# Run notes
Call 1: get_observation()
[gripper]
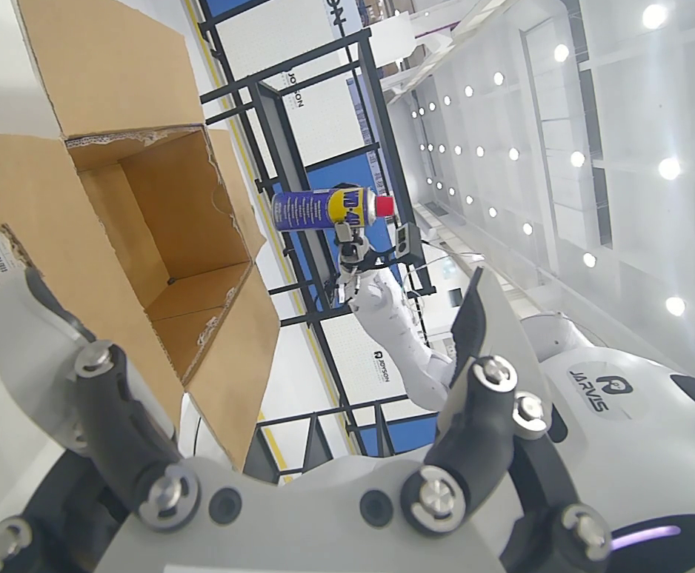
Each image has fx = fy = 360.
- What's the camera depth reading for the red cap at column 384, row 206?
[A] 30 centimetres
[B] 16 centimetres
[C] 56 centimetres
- [C]
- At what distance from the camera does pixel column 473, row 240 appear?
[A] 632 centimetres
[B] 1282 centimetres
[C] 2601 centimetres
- [A]
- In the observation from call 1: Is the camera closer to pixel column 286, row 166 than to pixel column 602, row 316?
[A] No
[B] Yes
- [B]
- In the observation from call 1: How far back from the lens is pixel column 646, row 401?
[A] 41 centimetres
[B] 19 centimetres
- [A]
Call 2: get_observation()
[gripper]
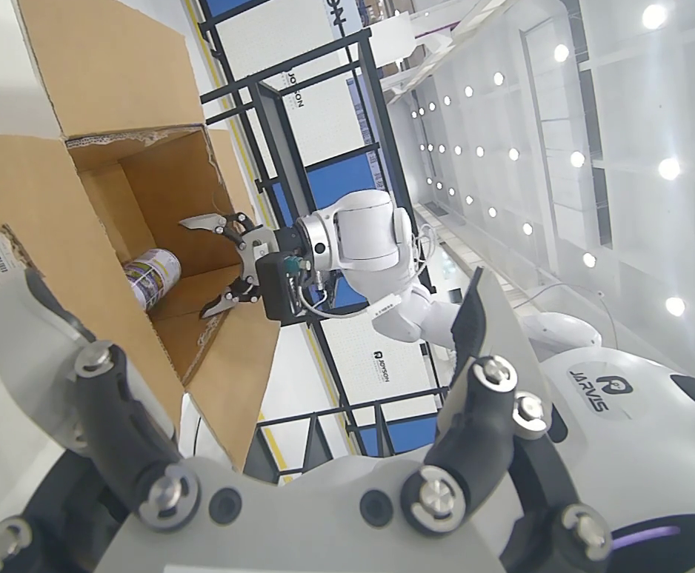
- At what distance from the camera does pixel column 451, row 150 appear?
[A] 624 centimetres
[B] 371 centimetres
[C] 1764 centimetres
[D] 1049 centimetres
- [A]
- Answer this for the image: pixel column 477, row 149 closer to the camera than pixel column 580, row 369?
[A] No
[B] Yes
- [A]
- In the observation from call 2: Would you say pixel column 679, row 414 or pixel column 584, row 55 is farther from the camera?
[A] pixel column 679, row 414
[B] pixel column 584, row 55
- [B]
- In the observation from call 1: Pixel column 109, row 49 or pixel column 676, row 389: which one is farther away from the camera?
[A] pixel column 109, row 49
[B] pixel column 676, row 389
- [B]
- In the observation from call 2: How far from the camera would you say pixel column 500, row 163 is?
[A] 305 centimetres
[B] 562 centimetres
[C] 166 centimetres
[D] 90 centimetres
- [B]
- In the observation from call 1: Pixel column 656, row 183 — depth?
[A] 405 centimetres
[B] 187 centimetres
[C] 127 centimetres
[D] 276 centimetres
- [A]
